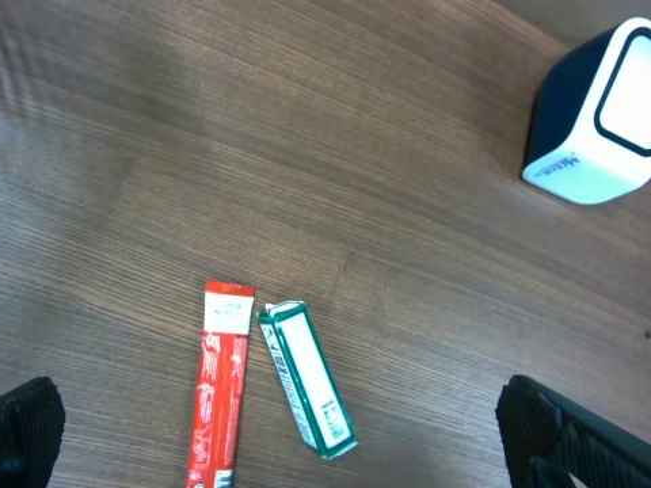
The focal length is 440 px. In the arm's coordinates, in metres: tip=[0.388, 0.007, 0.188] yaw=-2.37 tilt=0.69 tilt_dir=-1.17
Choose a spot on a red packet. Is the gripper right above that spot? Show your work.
Red packet: at (229, 298)
Going straight down, the gripper lands at: (192, 349)
Error right in the image ~ 0.022 m
Error up in the image ~ 0.033 m
Image right, in the arm's axes = (cos(yaw), sin(yaw)) = (cos(-2.37), sin(-2.37)) = (-0.717, -0.697)
Image up, in the arm's axes = (-sin(yaw), cos(yaw)) = (0.697, -0.717)
Move = error right * image right + error up * image up = 0.022 * (-0.717, -0.697) + 0.033 * (0.697, -0.717) = (0.007, -0.039) m
Goal = tip + move = (0.388, 0.007) + (0.007, -0.039) = (0.395, -0.032) m
Length of the move = sqrt(0.007**2 + (-0.039)**2) = 0.040 m
Lined up (within 0.02 m)? 0.040 >= 0.02, so no
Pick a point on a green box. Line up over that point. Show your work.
Green box: at (319, 411)
Going straight down, the gripper lands at: (192, 349)
Error right in the image ~ 0.074 m
Error up in the image ~ -0.036 m
Image right, in the arm's axes = (cos(yaw), sin(yaw)) = (cos(-2.37), sin(-2.37)) = (-0.717, -0.697)
Image up, in the arm's axes = (-sin(yaw), cos(yaw)) = (0.697, -0.717)
Move = error right * image right + error up * image up = 0.074 * (-0.717, -0.697) + (-0.036) * (0.697, -0.717) = (-0.078, -0.026) m
Goal = tip + move = (0.388, 0.007) + (-0.078, -0.026) = (0.310, -0.019) m
Length of the move = sqrt((-0.078)**2 + (-0.026)**2) = 0.082 m
Lined up already (within 0.02 m)? 0.082 >= 0.02, so no
